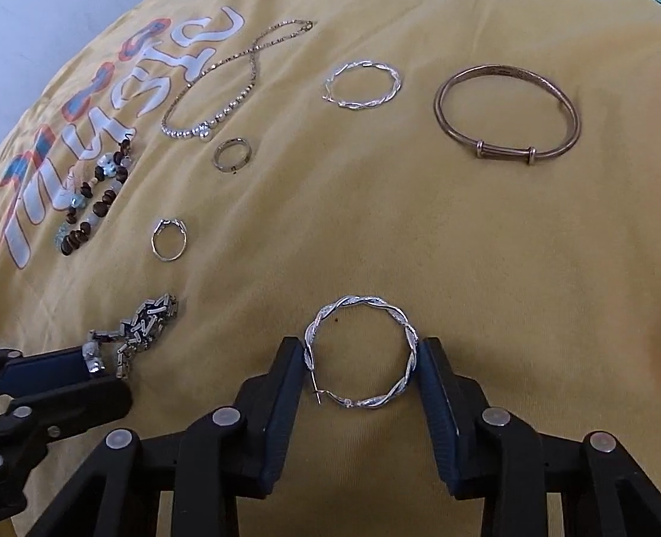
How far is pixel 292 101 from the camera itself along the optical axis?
186 mm

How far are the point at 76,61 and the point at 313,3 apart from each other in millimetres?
530

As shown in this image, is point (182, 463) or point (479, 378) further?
point (479, 378)

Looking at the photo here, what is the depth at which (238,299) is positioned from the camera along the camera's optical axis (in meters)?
0.139

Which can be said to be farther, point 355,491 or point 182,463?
point 355,491

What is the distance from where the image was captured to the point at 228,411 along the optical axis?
8.1 centimetres

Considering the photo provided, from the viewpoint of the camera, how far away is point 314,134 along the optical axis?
168mm

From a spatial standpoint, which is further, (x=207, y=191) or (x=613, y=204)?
(x=207, y=191)

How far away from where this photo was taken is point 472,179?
0.133m

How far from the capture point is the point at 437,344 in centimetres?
10.6

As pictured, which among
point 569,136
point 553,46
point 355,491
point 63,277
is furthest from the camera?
point 63,277

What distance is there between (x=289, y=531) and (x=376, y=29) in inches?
10.36

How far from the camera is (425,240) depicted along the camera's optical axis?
12.7 centimetres

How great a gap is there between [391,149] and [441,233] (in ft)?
0.157

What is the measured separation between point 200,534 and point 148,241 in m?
0.152

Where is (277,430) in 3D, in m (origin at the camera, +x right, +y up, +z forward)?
(-0.013, -0.039, 0.082)

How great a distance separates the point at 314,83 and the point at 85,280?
0.170m

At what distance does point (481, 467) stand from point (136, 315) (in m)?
0.147

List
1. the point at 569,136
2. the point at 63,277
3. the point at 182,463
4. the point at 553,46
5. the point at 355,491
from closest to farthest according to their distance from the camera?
the point at 182,463 < the point at 355,491 < the point at 569,136 < the point at 553,46 < the point at 63,277

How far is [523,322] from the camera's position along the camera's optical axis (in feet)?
0.341

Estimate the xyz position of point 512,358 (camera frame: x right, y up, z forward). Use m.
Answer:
(0.055, -0.028, 0.100)

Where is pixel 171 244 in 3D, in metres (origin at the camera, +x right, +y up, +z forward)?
(-0.076, 0.011, 0.163)

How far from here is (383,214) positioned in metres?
0.137
